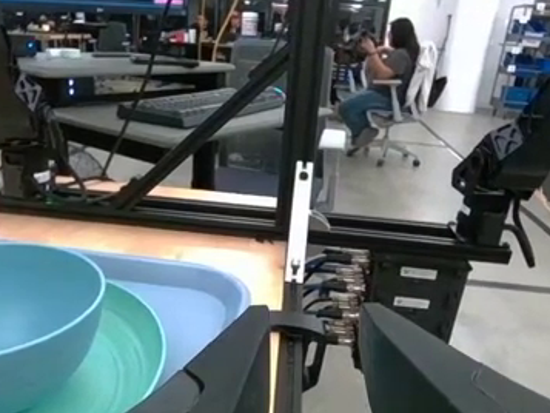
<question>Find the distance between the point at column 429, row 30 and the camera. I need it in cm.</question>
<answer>592.9 centimeters</answer>
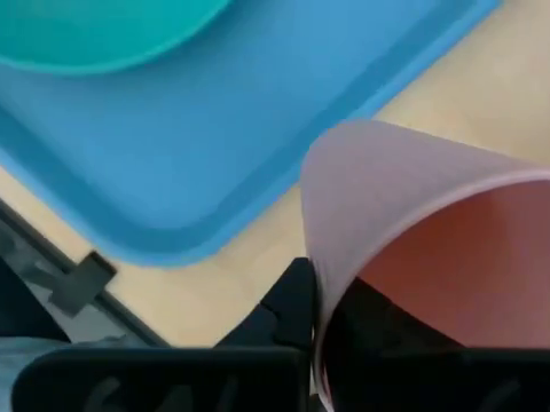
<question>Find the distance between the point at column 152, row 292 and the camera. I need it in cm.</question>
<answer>29.5 centimeters</answer>
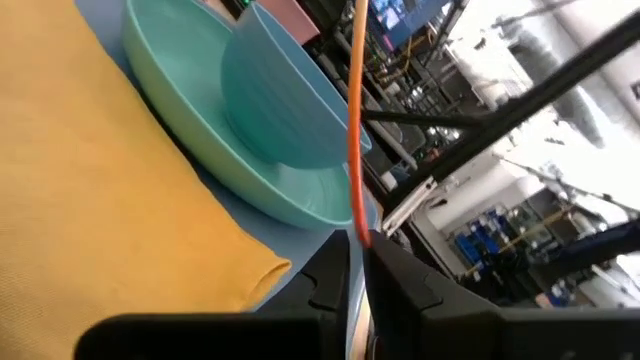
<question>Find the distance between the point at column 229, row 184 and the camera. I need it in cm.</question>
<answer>19.2 centimeters</answer>
